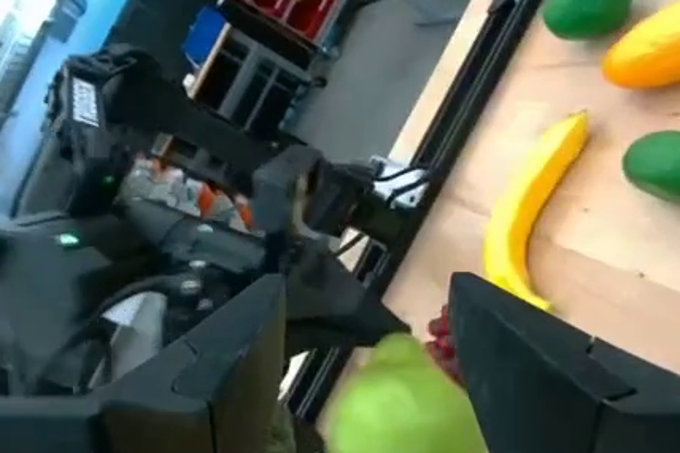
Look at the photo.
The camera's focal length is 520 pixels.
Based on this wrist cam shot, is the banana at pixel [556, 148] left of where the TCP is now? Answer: No
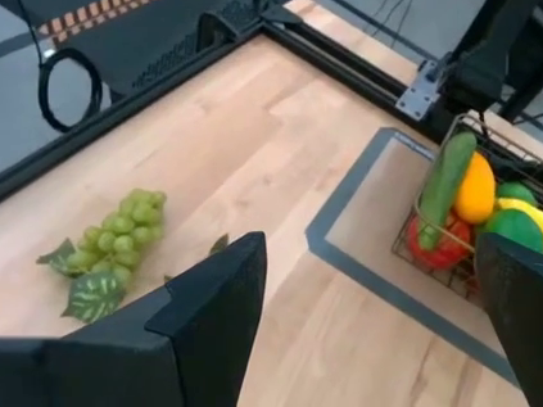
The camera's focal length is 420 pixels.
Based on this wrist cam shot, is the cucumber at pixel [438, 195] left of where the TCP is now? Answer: No
